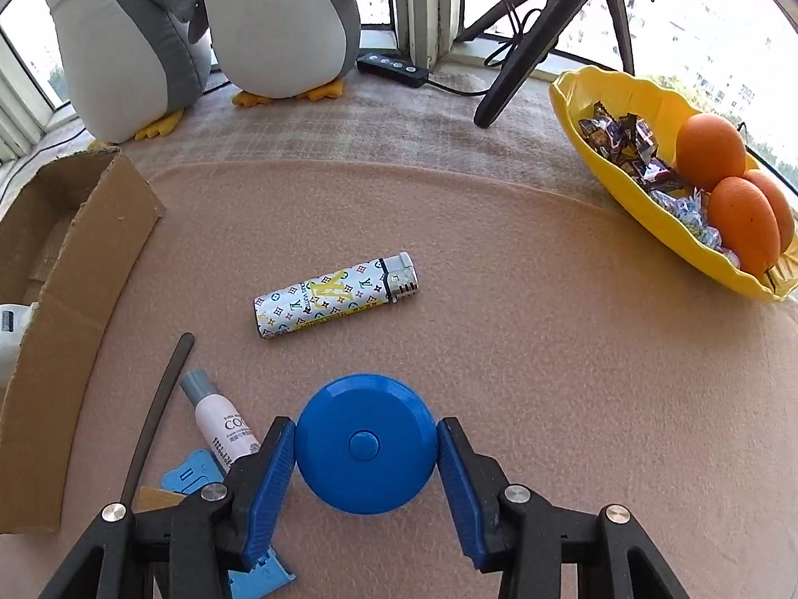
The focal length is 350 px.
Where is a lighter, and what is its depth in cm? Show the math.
Pixel: (377, 281)
Edges: (256, 316), (414, 272)
Apparent span = √((414 - 256)² + (316 - 272)²) = 164 px
Physical span ≈ 8.0 cm
Distance from the camera = focal length · physical span / apparent span = 350 · 8.0 / 164 = 17.1 cm
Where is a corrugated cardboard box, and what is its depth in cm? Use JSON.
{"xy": [79, 264], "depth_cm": 15.0}
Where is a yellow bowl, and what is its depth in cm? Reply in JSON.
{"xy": [576, 91], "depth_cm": 17.7}
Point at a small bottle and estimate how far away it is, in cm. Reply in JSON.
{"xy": [221, 426], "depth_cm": 14.1}
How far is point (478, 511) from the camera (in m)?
0.072
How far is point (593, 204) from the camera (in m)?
0.187
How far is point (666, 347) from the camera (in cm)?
14.8
